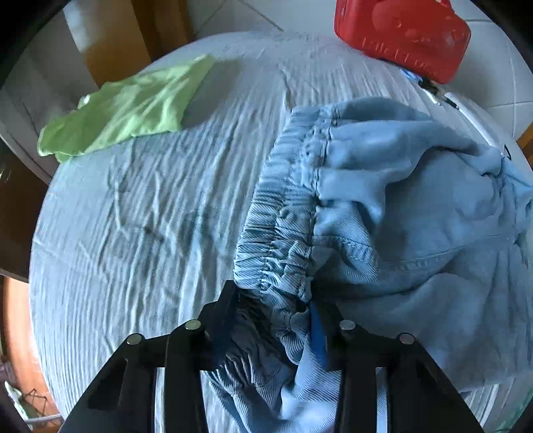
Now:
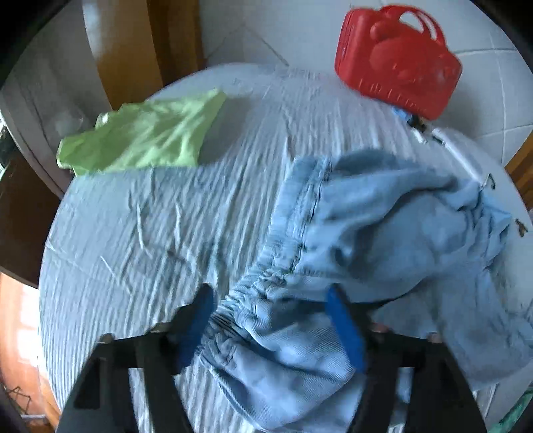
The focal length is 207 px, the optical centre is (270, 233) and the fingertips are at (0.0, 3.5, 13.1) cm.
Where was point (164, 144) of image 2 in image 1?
[145, 111]
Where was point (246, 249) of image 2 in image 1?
[238, 217]
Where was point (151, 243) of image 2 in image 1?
[128, 221]
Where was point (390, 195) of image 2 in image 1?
[414, 146]
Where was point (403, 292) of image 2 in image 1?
[439, 264]
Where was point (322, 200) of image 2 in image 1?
[334, 140]
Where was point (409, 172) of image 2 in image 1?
[430, 123]
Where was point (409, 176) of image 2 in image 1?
[431, 127]
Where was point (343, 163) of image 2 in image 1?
[352, 112]
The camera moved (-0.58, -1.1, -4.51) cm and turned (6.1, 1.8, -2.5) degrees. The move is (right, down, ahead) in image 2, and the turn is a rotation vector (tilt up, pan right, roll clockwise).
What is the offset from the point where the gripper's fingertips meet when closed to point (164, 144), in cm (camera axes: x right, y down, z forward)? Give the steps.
Same point in image 1: (145, 111)
Lens distortion: too large to triangulate
Depth: about 24.3 cm
Right of the camera: about -14.9 cm
Down from the camera: about -12.6 cm
Offset = (right, down, depth) - fingertips = (-14.9, -12.6, 24.3) - (0.0, 3.5, 13.1) = (-14.9, -16.1, 11.2) cm
If I closed now, would that point be between the fingertips? no
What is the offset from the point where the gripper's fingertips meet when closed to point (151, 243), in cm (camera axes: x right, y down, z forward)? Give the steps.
Same point in image 1: (128, 221)
Lens distortion: too large to triangulate
Depth: about 20.1 cm
Right of the camera: about -13.2 cm
Down from the camera: about 1.1 cm
Offset = (right, down, depth) - fingertips = (-13.2, 1.1, 20.1) - (0.0, 3.5, 13.1) = (-13.2, -2.4, 7.0) cm
If I closed now, would that point be between the fingertips? no
